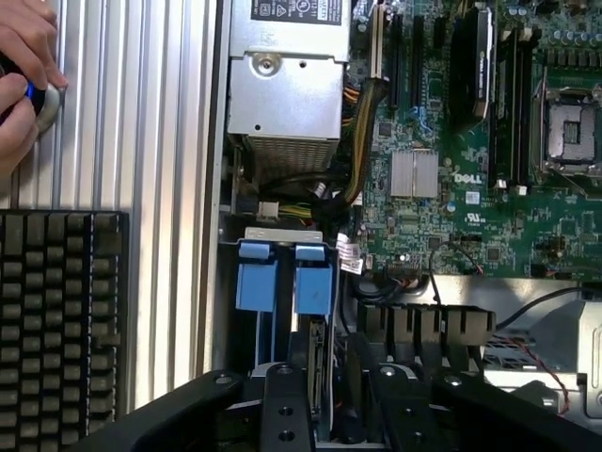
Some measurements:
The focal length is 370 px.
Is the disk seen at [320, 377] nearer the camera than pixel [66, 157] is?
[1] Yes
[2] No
[1] Yes
